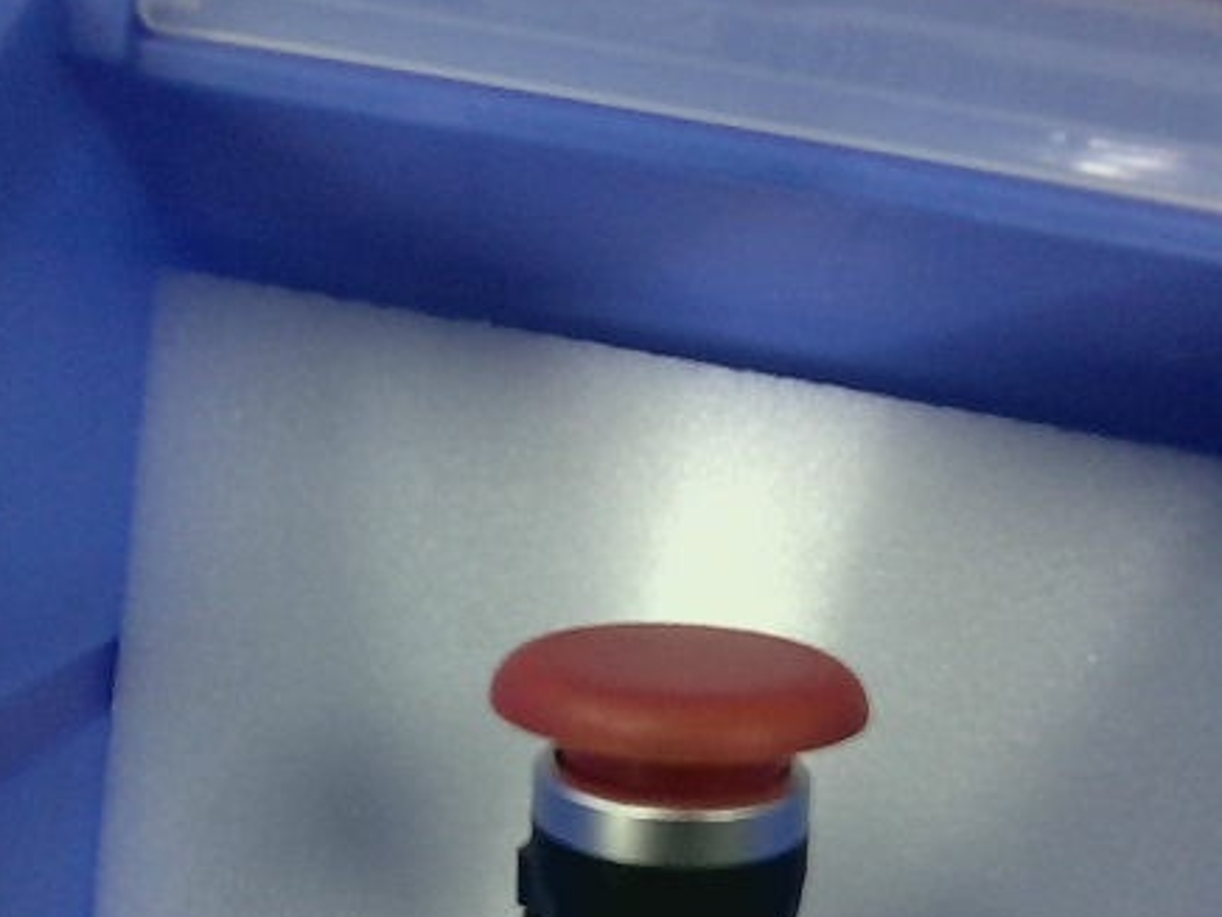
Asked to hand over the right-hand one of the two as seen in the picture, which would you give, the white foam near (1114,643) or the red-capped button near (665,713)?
The white foam.
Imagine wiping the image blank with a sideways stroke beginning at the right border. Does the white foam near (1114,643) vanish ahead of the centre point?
Yes.
